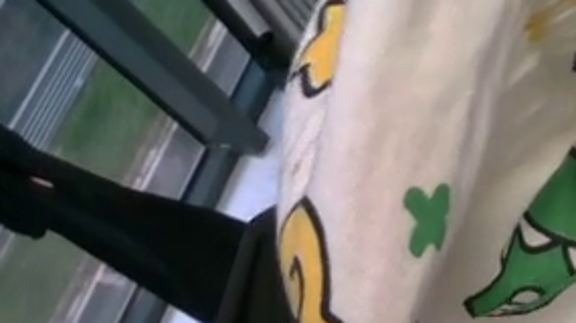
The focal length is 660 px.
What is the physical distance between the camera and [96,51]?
1.561 m

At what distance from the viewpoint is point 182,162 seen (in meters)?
1.807

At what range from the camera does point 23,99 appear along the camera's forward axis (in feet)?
4.578

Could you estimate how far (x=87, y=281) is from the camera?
5.007 feet

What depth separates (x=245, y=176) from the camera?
1.831 meters

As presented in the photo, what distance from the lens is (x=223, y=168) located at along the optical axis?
6.107 ft

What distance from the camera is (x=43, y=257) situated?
56.32 inches
